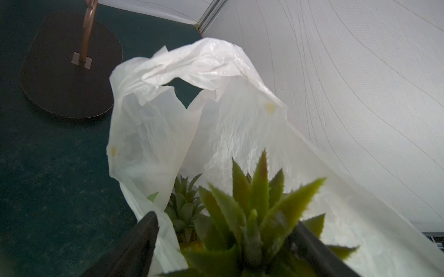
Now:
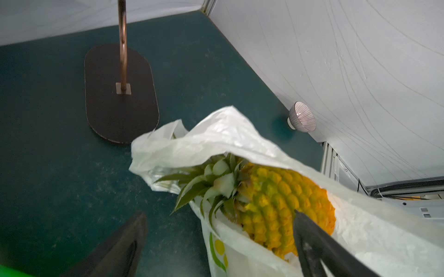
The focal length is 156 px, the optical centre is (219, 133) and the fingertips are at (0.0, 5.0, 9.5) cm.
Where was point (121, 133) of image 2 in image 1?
[63, 104]
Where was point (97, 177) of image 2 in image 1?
[4, 146]
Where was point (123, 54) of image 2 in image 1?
[87, 20]
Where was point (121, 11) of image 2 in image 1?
out of view
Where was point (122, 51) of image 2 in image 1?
[88, 17]
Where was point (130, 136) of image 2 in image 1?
[73, 110]
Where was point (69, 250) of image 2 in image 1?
out of view
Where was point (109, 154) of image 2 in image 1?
[33, 123]
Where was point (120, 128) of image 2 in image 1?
[64, 98]
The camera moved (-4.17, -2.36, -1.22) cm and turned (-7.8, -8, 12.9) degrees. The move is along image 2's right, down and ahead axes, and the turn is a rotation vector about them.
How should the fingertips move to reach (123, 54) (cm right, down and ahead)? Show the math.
Same point in image 1: (87, 20)
Lens distortion: small
Corrected for the turn = (87, 20) rotated by (7.8, 8, -12.9) degrees = (88, 31)
Disparity in x = 88 - 123 = -35 px
Pixels from centre = 88 - 219 = -131 px
Depth = (focal length * move right - pixels from centre * move ahead) / disparity = (156 * (-4.17) - (-131) * (-1.22)) / (-35) = (-650.52 - 159.82) / (-35) = -810.34 / (-35) = 23.2 cm
Right of the camera: about -14.4 cm
Down from the camera: about -11.1 cm
Offset = (right, down, depth) - fingertips = (-14.4, -11.1, 23.2) - (0.0, 5.0, 9.5) = (-14.4, -16.1, 13.7) cm
If I closed now, would that point be between the fingertips? no
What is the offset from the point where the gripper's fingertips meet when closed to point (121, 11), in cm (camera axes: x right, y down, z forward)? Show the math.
Same point in image 1: out of view, so can't triangulate
Estimated depth: about 19.4 cm
Right of the camera: about -12.2 cm
Down from the camera: about -14.3 cm
Offset = (right, down, depth) - fingertips = (-12.2, -14.3, 19.4) - (0.0, 5.0, 9.5) = (-12.2, -19.3, 9.9) cm
If I closed now, would that point be between the fingertips? no
